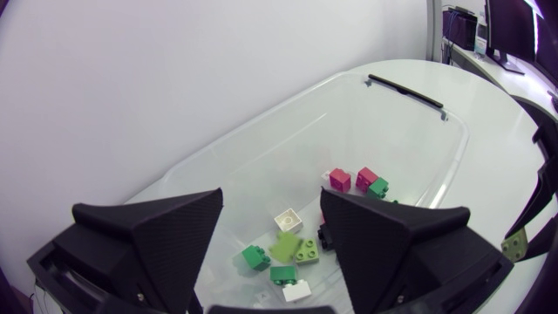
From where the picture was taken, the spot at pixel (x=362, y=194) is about 29.4 cm away.
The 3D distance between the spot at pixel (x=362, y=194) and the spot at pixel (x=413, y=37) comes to 113.7 cm.
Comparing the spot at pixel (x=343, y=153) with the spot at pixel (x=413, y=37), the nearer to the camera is the spot at pixel (x=343, y=153).
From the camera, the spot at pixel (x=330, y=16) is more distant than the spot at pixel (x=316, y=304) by 32.2 cm.
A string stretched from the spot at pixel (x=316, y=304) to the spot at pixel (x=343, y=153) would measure 23.4 cm.
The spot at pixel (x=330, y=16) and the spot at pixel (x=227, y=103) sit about 42.2 cm from each other.
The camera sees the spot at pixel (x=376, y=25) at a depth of 63.2 cm.
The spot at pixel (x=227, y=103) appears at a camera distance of 48.7 cm.
